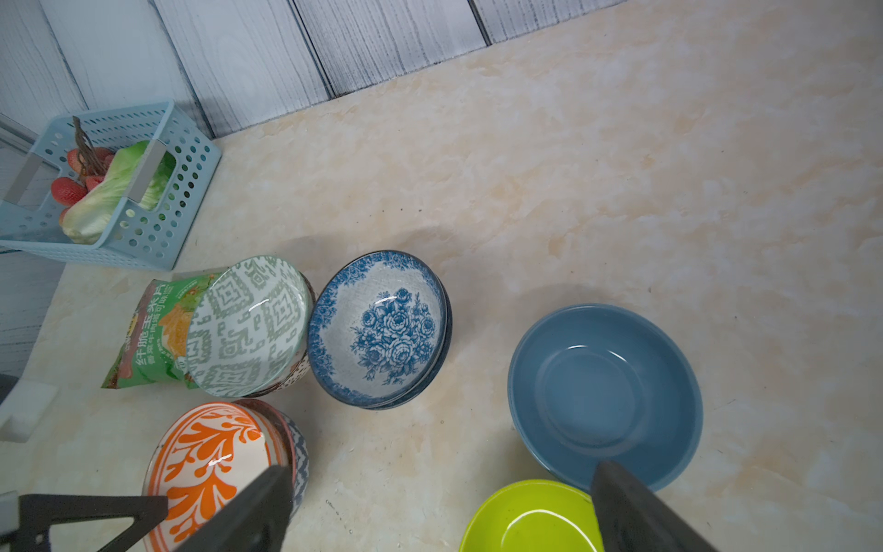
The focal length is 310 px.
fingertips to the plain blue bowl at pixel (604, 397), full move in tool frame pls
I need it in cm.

Right 12.3 cm; down 8.5 cm; forward 11.2 cm

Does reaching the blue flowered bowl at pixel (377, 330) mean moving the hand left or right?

Left

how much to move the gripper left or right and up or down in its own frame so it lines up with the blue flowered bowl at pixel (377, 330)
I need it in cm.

Left 5.6 cm; down 6.7 cm

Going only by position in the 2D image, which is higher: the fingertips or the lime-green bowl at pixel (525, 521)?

The fingertips

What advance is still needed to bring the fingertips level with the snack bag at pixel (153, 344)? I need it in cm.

20.1 cm

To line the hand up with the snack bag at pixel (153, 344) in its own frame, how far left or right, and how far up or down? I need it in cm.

Left 30.2 cm; down 10.7 cm

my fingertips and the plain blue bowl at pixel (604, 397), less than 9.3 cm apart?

No

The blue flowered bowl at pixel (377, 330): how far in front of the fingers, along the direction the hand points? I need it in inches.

6.6 in

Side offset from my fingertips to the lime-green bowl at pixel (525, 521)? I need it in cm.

Right 6.1 cm

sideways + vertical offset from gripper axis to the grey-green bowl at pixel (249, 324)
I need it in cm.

Left 18.0 cm; down 7.1 cm

